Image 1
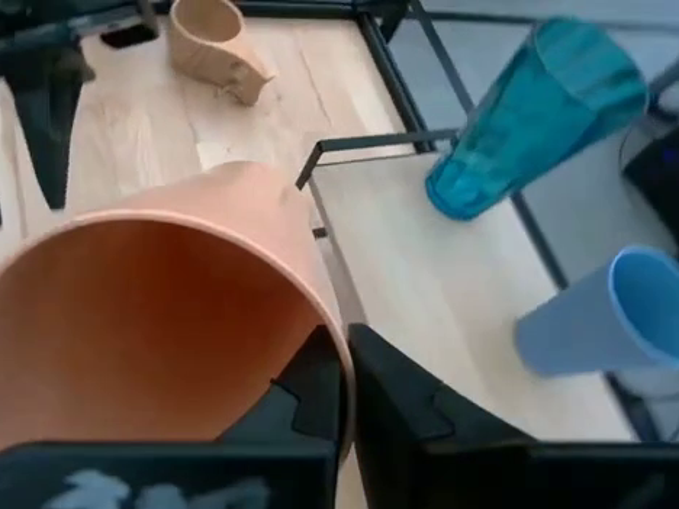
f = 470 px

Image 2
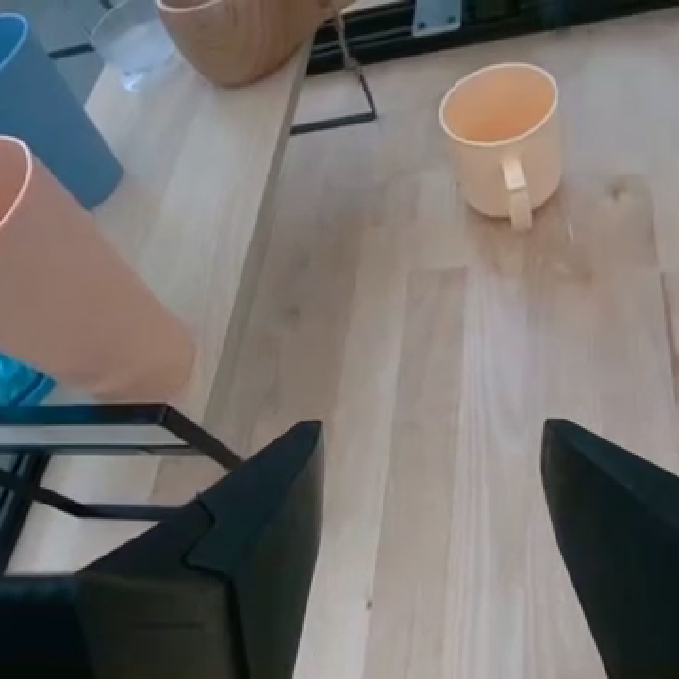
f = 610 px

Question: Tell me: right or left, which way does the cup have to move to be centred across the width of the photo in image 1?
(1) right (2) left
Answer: 2

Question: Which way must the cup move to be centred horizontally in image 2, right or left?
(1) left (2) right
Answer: 1

